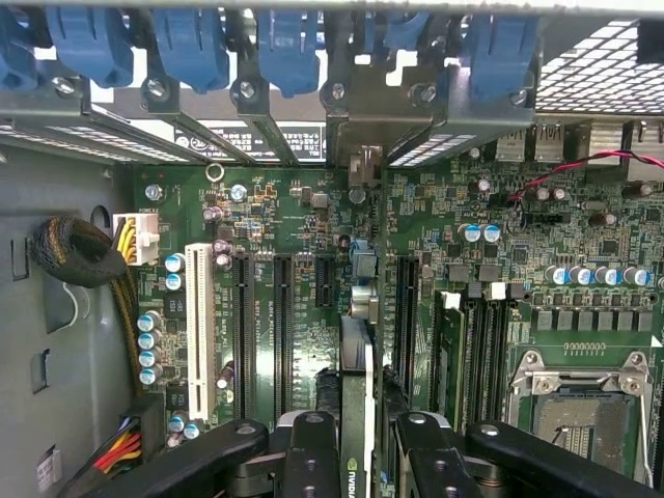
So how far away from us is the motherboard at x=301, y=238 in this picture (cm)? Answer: 20.3 cm
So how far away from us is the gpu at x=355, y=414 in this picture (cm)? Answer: 12.9 cm
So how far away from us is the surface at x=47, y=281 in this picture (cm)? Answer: 15.1 cm
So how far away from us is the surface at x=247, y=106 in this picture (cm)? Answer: 9.2 cm
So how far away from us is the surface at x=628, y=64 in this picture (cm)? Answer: 10.9 cm
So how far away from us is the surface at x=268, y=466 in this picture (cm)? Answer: 9.1 cm
